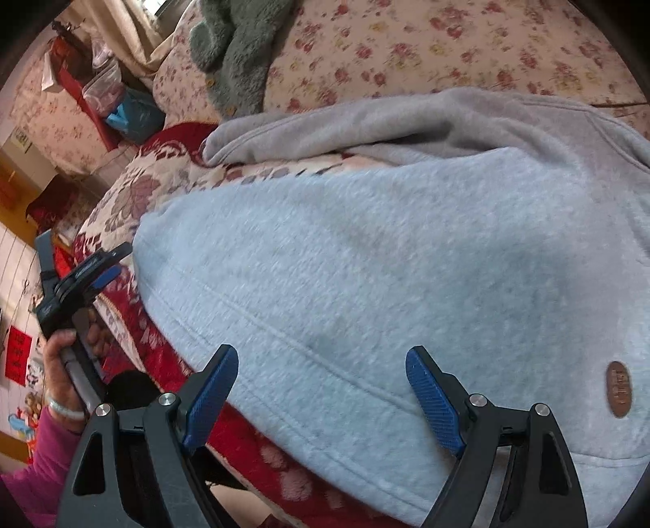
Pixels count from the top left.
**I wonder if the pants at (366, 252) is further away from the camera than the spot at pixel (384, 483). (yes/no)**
Yes

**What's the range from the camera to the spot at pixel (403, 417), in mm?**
103

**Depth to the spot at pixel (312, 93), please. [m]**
0.356

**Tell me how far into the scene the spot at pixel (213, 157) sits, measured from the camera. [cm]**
38.9

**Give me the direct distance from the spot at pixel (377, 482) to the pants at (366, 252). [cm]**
13.6

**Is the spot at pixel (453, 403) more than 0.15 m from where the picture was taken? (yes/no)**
No

